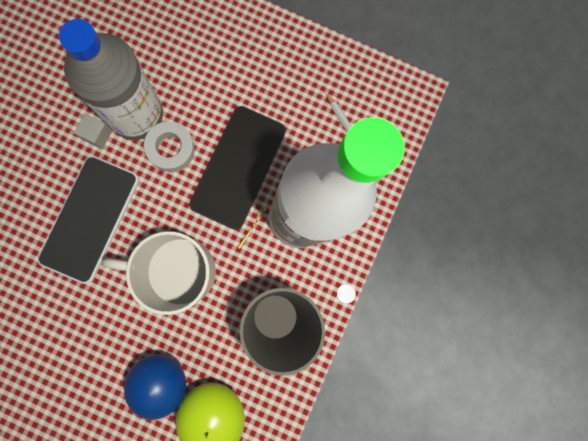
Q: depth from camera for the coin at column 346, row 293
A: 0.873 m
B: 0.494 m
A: B
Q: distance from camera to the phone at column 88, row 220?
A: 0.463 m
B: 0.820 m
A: A
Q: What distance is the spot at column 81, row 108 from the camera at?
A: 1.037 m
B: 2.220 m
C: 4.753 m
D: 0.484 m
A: D
